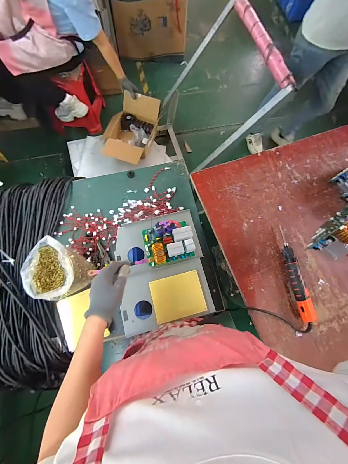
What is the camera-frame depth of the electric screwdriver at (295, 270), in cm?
66.2
